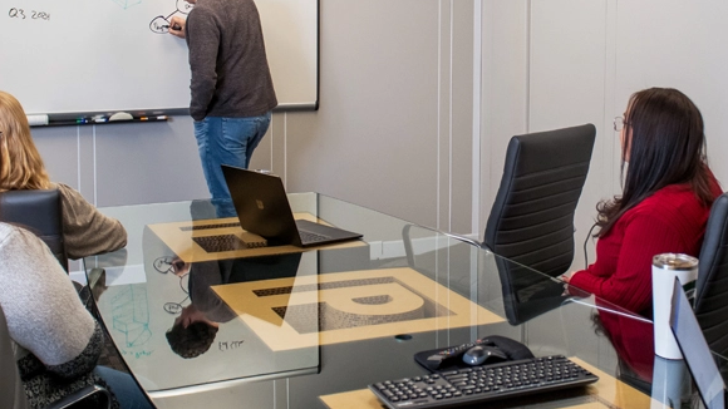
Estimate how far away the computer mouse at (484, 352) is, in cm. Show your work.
Edge pixels: (460, 360), (505, 352)
Actual span ≈ 8.1 cm
Apparent span = √((505 − 460)² + (360 − 352)²) = 46 px
Focal length ≈ 950 px
Depth = focal length × actual span ÷ apparent span = 950 × 8.1 ÷ 46 = 167.3 cm
